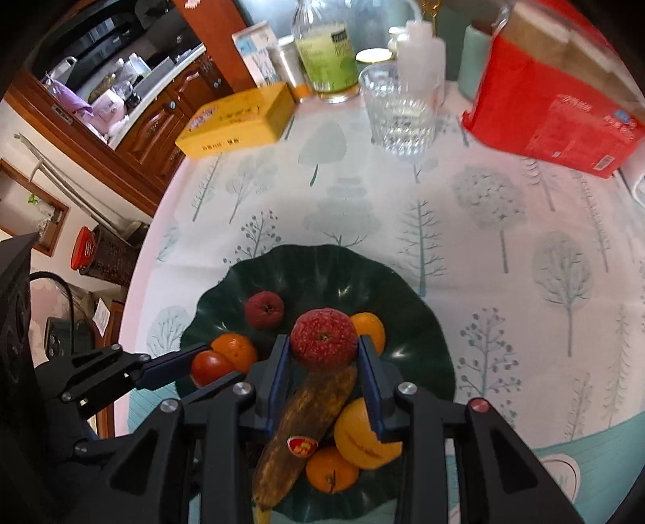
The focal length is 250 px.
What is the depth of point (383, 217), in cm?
22.3
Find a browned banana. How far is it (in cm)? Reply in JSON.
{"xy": [306, 423], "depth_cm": 14.4}
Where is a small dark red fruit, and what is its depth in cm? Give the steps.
Position in the image: (264, 308)
Edge pixels: (262, 330), (266, 291)
Apparent span = √((266 - 262)² + (330 - 291)²) = 39 px
Real span ≈ 3.2 cm
Depth = focal length · real span / apparent span = 250 · 3.2 / 39 = 20.5 cm
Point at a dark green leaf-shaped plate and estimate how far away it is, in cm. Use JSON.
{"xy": [331, 270], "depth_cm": 19.7}
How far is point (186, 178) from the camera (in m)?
0.333
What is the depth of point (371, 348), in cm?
10.6
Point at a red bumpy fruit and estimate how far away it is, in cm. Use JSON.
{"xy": [324, 336], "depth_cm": 10.8}
